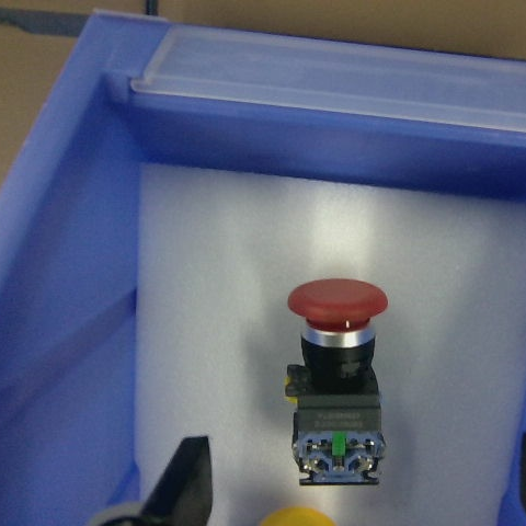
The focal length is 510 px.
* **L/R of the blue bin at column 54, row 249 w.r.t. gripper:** left
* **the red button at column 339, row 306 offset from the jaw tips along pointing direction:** 3.1 cm
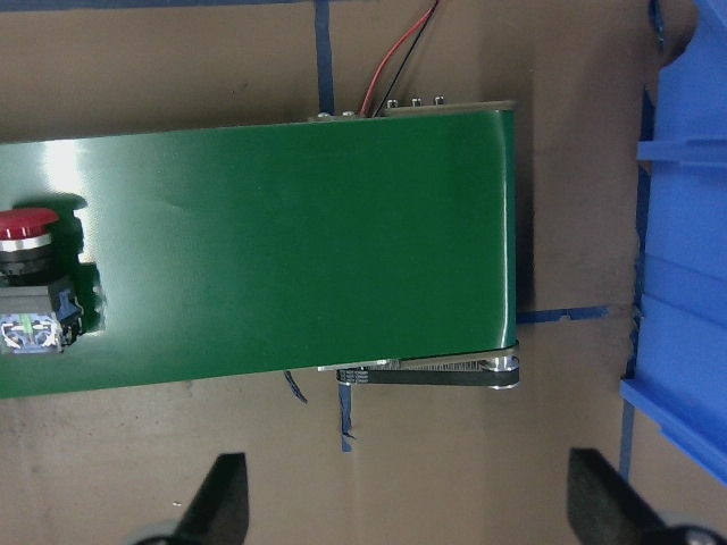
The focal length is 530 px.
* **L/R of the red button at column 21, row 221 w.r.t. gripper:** left
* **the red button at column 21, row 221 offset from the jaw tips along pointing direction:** 13.2 cm
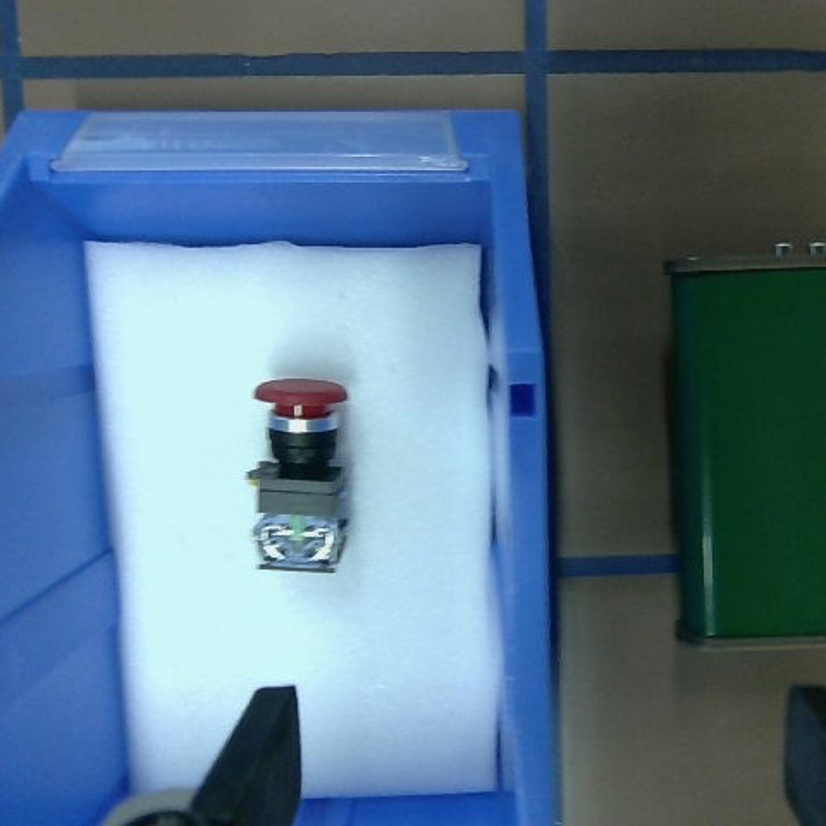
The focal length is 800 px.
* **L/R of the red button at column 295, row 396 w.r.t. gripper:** left
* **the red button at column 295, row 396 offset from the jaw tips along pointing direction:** 16.6 cm
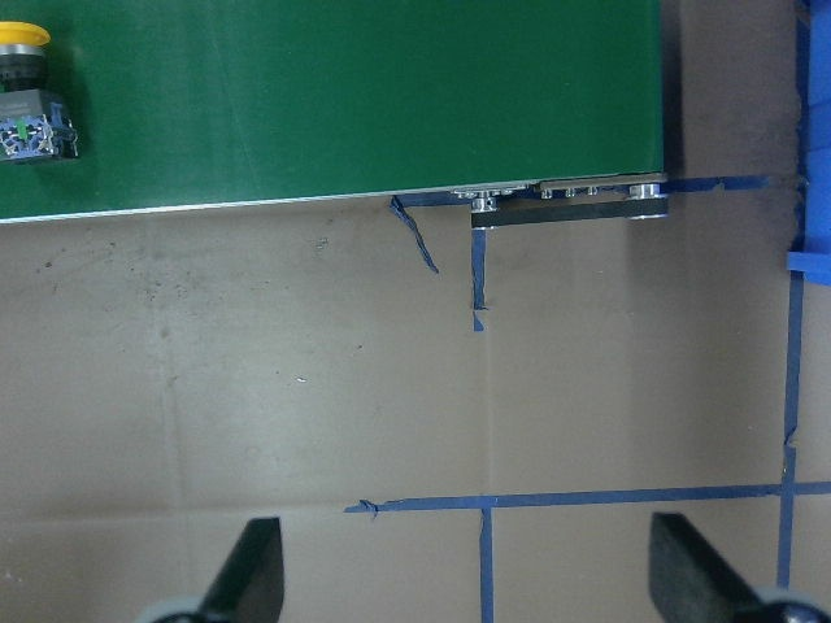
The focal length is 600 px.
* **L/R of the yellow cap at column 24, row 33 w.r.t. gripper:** left
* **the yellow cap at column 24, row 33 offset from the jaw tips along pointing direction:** 22.2 cm
